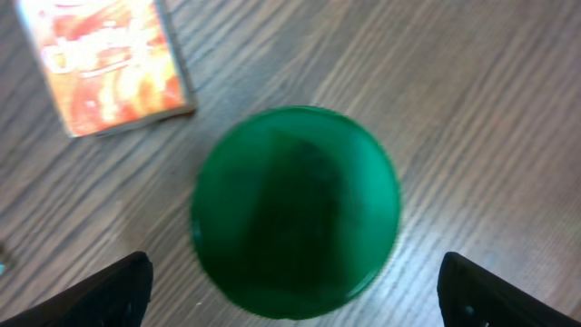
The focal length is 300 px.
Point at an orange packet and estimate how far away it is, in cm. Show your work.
Location: (107, 62)
Edges: (45, 76), (166, 32)
Size in the image = sqrt((166 - 45)**2 + (76 - 32)**2) = 129 px
True size ~ 5.4 cm
Depth = focal length * true size / size in the image = 300 * 5.4 / 129 = 12.6 cm
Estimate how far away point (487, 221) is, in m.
0.200
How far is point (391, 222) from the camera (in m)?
0.092
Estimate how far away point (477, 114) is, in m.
0.191
